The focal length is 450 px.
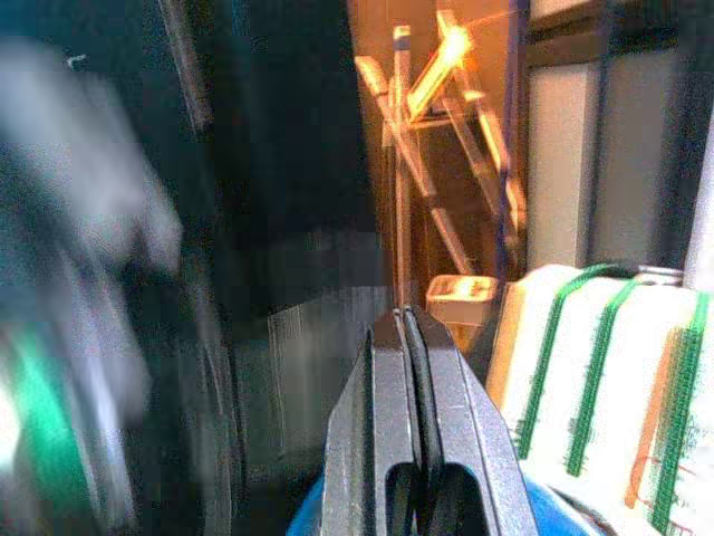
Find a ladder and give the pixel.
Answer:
[403, 168]

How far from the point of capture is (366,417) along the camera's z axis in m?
0.073

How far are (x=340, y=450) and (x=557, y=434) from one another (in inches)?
13.18

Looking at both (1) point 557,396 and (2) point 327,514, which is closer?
(2) point 327,514

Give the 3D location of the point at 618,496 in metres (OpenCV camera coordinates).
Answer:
(0.183, 0.167, 0.316)

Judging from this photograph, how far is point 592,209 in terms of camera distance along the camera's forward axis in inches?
31.76

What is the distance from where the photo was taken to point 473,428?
71 mm

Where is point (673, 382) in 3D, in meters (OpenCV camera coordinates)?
(0.207, 0.081, 0.296)

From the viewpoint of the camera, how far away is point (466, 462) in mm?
66

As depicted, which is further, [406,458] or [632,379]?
[632,379]

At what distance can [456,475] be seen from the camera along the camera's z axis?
6.7 centimetres

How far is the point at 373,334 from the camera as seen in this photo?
0.089 metres

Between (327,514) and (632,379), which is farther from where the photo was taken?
(632,379)

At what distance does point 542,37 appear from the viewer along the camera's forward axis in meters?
0.877

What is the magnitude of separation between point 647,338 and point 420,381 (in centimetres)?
30.2

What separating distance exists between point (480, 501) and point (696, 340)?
30.4 centimetres

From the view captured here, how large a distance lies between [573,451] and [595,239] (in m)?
0.575

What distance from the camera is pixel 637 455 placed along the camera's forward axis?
0.310 m
